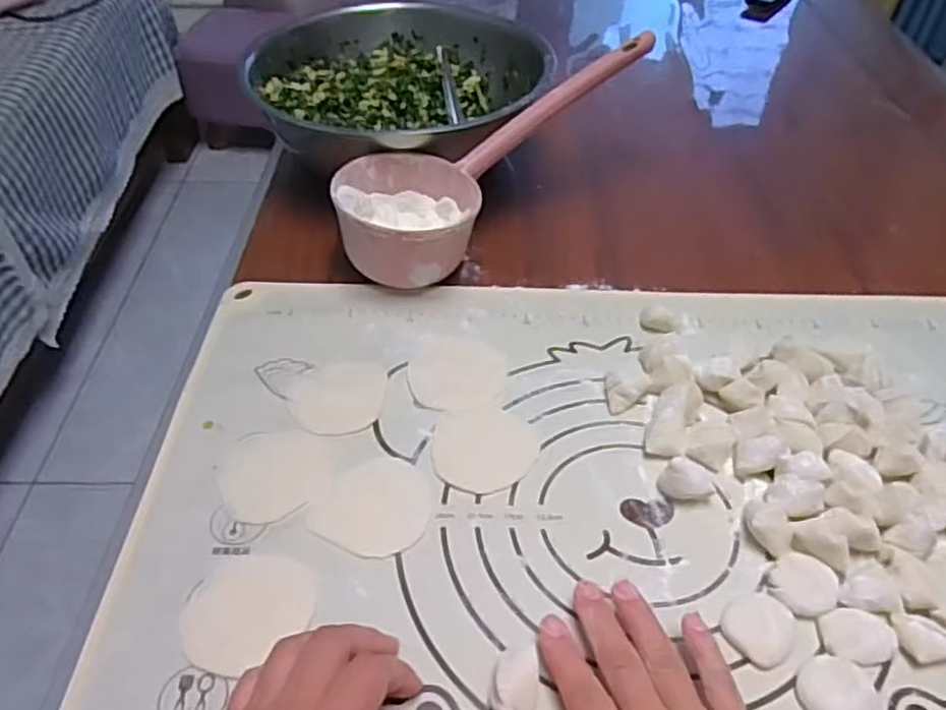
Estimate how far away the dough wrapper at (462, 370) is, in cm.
53.9
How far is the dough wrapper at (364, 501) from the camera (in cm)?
45.9
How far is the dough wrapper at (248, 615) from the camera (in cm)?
40.9
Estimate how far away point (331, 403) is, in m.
0.52
